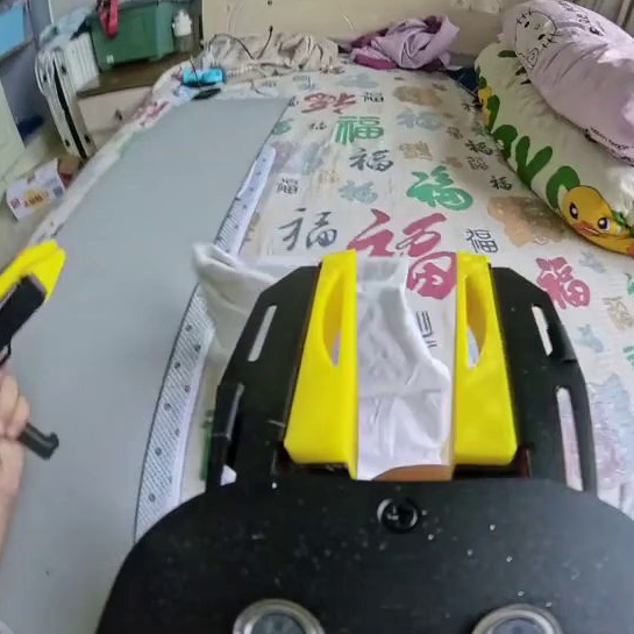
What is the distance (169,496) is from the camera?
1.197ft

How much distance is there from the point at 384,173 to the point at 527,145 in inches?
14.95

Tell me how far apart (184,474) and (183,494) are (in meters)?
0.03

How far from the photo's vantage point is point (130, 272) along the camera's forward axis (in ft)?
1.81

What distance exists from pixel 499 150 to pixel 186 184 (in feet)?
2.68

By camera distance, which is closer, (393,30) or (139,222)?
(139,222)

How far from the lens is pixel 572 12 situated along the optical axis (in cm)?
44.5

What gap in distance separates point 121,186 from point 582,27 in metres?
1.24

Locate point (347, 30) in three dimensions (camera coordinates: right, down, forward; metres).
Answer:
(0.063, -1.341, 1.188)

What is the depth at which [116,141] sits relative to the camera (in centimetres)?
85.0

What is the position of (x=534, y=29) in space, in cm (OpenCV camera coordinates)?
(55.9, -78.9, 53.4)

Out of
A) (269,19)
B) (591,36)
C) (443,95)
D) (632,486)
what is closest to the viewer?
(632,486)

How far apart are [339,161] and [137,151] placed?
1.883ft

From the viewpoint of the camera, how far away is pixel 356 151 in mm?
732

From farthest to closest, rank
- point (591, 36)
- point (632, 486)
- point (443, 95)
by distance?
point (443, 95) → point (591, 36) → point (632, 486)

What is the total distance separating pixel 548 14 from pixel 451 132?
475 mm

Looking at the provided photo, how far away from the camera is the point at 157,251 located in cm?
57.6

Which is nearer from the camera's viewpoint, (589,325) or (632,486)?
(632,486)

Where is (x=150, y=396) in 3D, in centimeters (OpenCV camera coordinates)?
(-23.1, 11.2, 43.4)

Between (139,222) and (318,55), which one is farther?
(318,55)

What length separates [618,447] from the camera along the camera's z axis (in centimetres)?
32.0

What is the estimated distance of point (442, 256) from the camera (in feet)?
1.75

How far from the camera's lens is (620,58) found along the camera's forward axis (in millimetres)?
311
